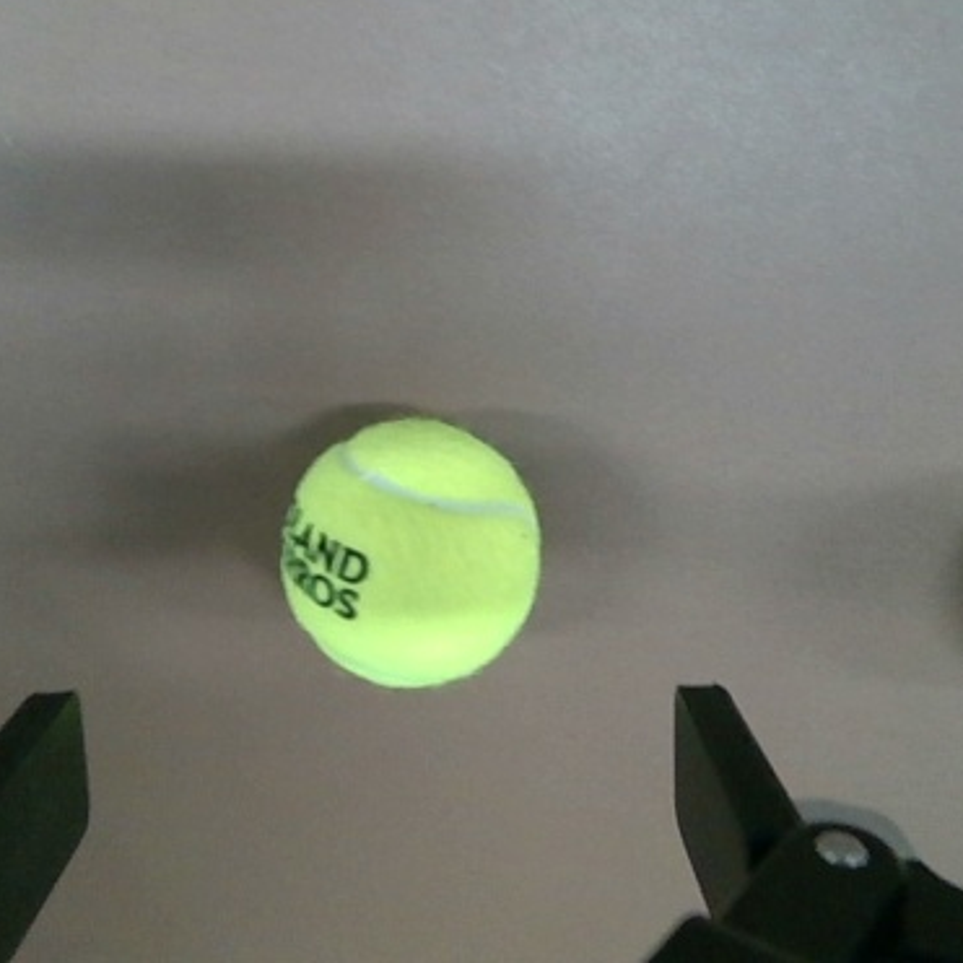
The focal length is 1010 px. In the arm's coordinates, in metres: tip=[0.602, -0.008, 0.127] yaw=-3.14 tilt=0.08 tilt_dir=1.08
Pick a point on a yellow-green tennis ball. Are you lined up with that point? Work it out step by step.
Yellow-green tennis ball: pixel (411, 551)
Spot straight below the gripper: (408, 545)
Gap right in the image ≈ 0.001 m
Gap up in the image ≈ -0.002 m
Image right, in the arm's axes = (cos(yaw), sin(yaw)) = (cos(-3.14), sin(-3.14)) = (-1.000, -0.002)
Image up, in the arm's axes = (-sin(yaw), cos(yaw)) = (0.002, -1.000)
Move = gap right * image right + gap up * image up = 0.001 * (-1.000, -0.002) + (-0.002) * (0.002, -1.000) = (-0.001, 0.002) m
New position = tip + move = (0.602, -0.008) + (-0.001, 0.002) = (0.601, -0.006) m
Length of the move = sqrt((-0.001)^2 + 0.002^2) = 0.002 m
Lined up (within 0.02 m)? 0.002 < 0.02, so yes
